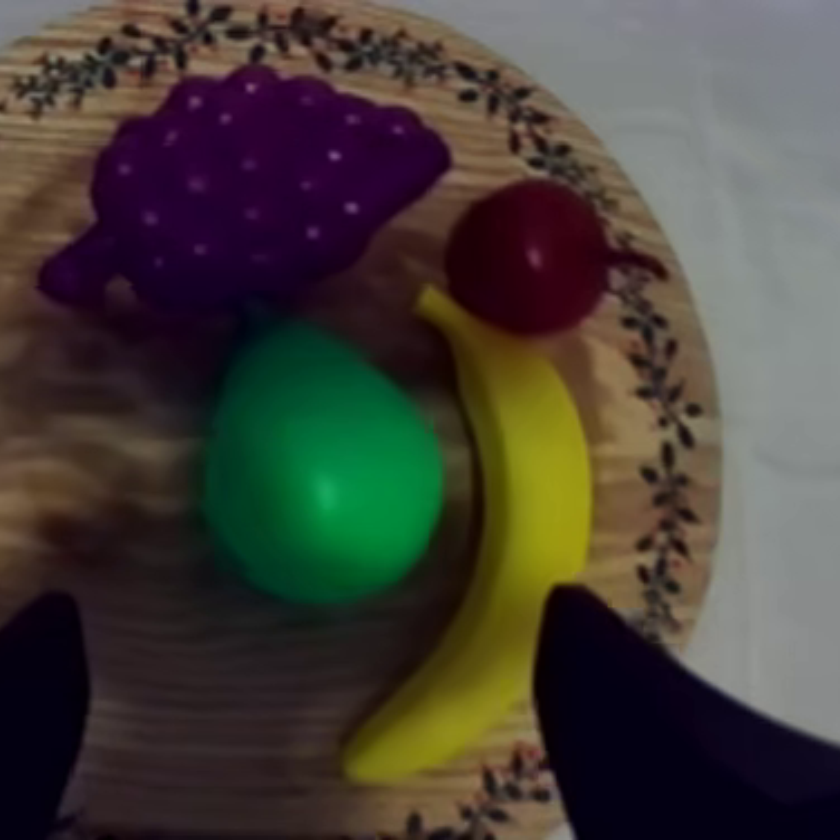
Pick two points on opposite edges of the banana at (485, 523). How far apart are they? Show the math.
Real span ≈ 12.5 cm
Endpoints: (447, 760), (516, 339)
Span in pixels = √((516 − 447)² + (760 − 339)²) = 427 px
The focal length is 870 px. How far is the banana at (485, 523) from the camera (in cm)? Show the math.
Distance from the camera = focal length × real span / span in pixels = 870 × 12.5 / 427 = 25.5 cm
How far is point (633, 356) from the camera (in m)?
0.280
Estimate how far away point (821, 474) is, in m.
0.301
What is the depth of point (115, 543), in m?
0.246
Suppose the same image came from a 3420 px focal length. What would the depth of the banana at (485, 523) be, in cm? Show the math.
Distance from the camera = focal length × real span / span in pixels = 3420 × 12.5 / 427 = 100.1 cm
